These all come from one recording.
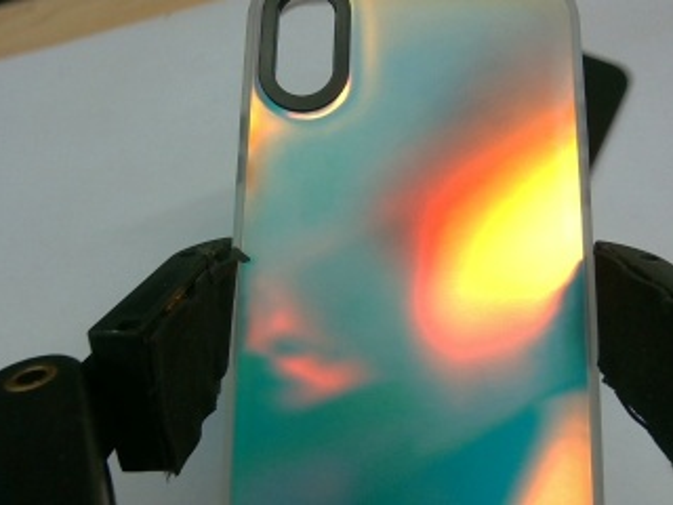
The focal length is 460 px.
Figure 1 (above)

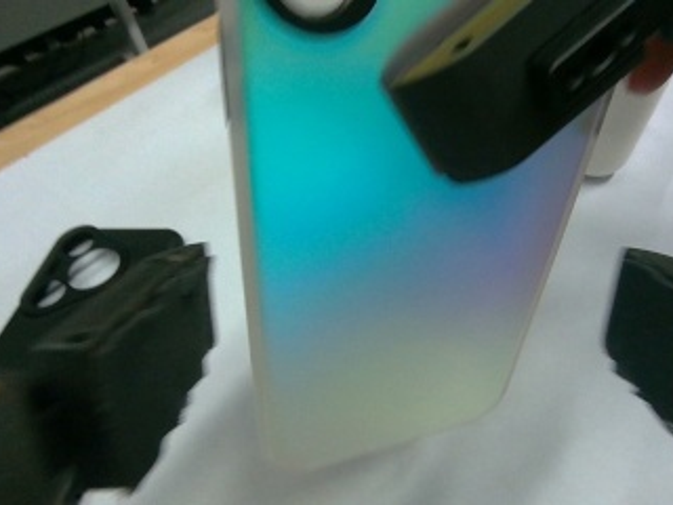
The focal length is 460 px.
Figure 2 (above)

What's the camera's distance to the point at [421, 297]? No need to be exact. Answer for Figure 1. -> The camera is 8 cm from the point at [421, 297].
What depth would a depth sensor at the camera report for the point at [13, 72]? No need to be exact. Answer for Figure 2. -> It's 187 cm away.
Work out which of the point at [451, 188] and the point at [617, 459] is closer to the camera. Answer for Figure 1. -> The point at [451, 188] is nearer.
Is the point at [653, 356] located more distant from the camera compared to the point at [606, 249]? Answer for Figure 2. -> No
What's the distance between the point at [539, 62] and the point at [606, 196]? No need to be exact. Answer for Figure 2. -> Estimated: 24 cm.
